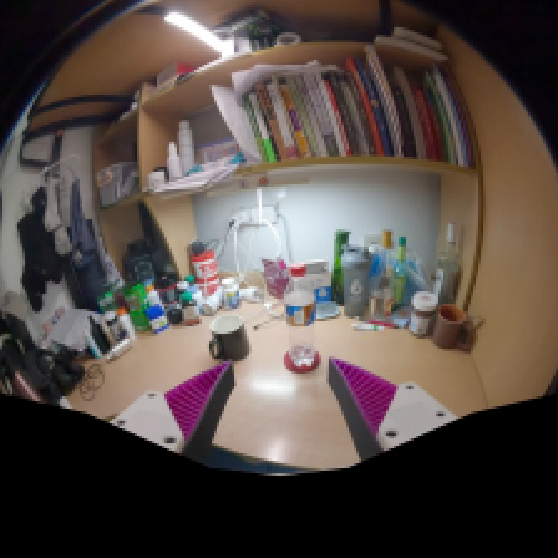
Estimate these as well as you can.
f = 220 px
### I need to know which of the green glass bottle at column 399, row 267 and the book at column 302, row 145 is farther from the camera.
the green glass bottle

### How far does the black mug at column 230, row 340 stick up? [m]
0.09 m

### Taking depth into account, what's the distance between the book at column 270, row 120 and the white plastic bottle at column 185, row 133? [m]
0.37 m

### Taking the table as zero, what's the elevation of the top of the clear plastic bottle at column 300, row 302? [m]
0.25 m

